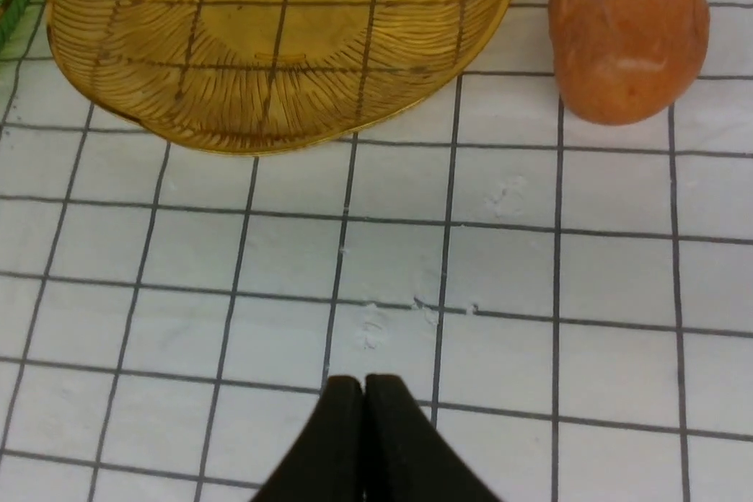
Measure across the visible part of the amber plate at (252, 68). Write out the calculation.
Actual size ≈ 19.4 cm
Edges: (60, 68), (463, 68)
Size in pixels = 463 - 60 = 403 px
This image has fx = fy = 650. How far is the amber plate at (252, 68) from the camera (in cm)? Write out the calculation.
Depth = focal length · actual size / size in pixels = 650 · 19.4 / 403 = 31.3 cm
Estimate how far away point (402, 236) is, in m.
0.305
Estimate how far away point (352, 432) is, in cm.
9.3
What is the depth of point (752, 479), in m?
0.252
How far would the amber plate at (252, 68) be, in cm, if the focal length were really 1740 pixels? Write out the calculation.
Depth = focal length · actual size / size in pixels = 1740 · 19.4 / 403 = 83.8 cm
